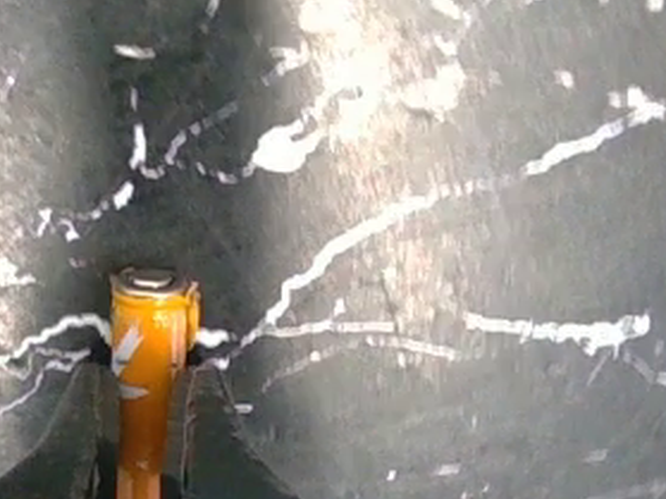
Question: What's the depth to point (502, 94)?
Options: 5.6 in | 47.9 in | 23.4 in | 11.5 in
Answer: 5.6 in

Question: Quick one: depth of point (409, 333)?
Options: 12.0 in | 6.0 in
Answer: 6.0 in

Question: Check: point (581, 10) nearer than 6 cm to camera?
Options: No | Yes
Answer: No

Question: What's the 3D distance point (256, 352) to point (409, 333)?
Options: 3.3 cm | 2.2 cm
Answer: 2.2 cm

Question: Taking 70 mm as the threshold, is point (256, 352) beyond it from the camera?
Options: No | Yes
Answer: Yes

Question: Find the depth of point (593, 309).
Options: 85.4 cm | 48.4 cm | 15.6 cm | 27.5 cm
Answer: 15.6 cm

